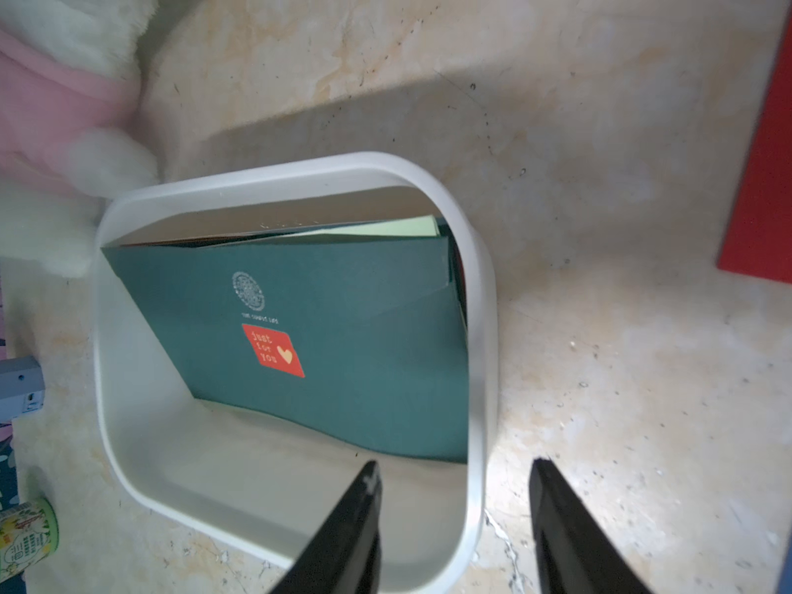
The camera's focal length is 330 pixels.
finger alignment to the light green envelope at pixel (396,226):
left by 0.7 in, then up by 2.1 in
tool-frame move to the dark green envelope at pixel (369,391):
left by 1.4 in, then down by 0.9 in, then forward by 2.4 in
